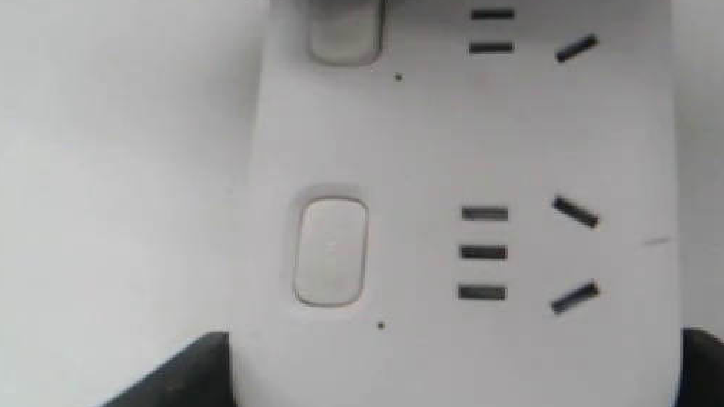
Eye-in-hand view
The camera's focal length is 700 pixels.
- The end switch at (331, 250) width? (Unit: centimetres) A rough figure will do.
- It measures about 1 cm.
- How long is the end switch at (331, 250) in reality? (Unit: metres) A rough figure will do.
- around 0.02 m
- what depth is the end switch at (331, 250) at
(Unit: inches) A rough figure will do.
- About 5 in from the camera.
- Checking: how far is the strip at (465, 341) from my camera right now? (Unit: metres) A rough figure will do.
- I'd say 0.11 m.
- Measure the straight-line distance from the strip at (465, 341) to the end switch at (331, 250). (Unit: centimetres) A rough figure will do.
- Approximately 3 cm.
